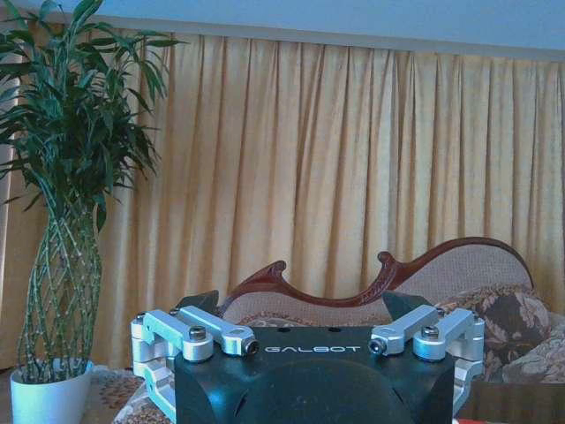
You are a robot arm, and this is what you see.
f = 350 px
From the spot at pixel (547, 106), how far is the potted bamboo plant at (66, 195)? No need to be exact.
Estimated: 3.1 m.
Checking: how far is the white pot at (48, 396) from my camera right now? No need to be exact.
About 1.5 m.
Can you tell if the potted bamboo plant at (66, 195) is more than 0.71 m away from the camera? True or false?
true
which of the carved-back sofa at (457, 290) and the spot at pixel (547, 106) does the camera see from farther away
The spot at pixel (547, 106) is further away.
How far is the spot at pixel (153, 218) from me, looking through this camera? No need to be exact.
Maybe 2.3 m.
